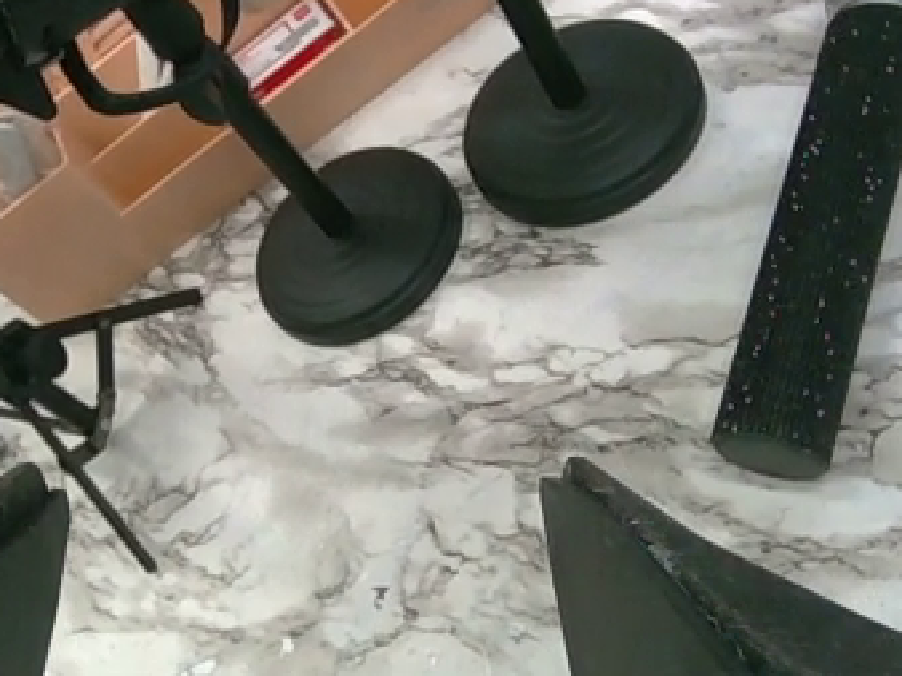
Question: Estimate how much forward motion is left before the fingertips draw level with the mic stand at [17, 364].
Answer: 8.9 inches

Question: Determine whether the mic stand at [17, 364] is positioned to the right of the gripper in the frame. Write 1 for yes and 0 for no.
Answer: 0

